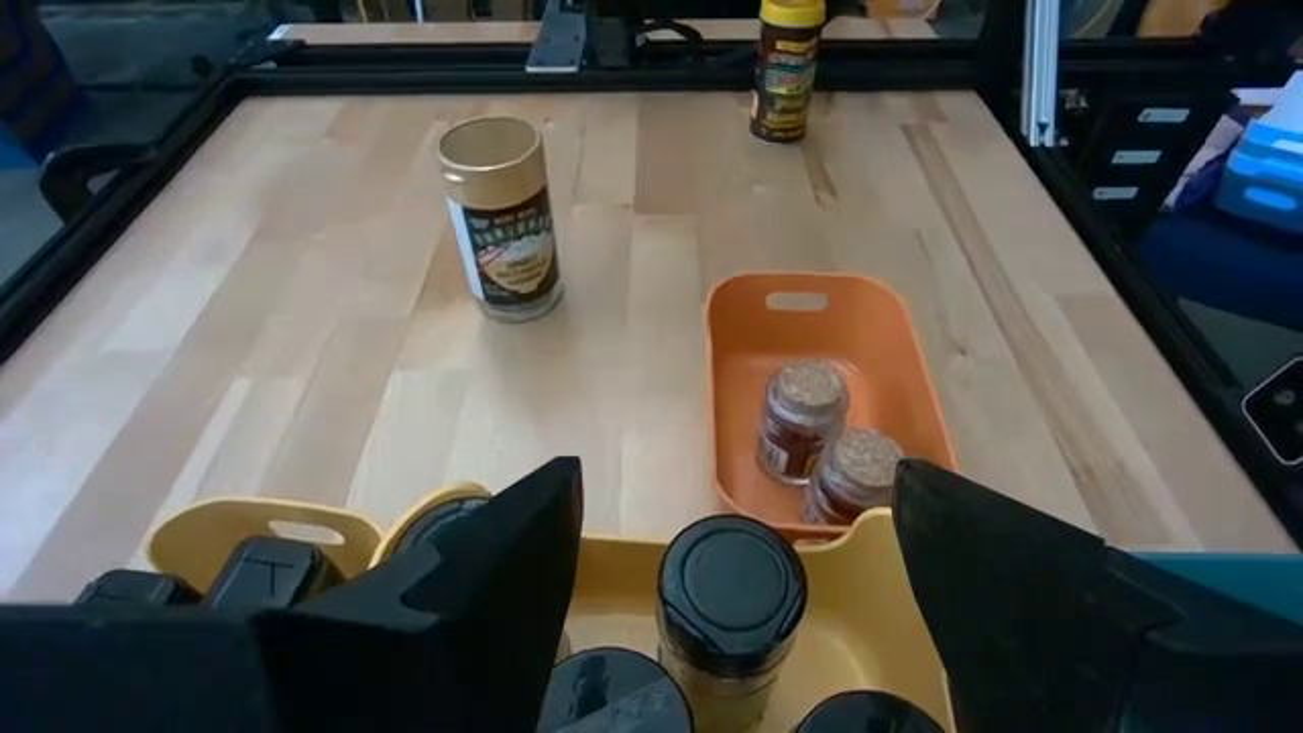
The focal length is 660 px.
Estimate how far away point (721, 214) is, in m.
0.502
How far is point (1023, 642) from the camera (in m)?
0.070
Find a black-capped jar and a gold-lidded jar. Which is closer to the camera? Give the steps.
Black-capped jar: pixel (729, 609), depth ~ 18.0 cm
Gold-lidded jar: pixel (491, 145), depth ~ 36.9 cm
Compare the depths: 18.0 < 36.9
Closer: black-capped jar
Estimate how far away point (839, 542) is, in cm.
25.4
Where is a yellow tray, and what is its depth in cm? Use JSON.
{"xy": [866, 650], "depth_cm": 27.0}
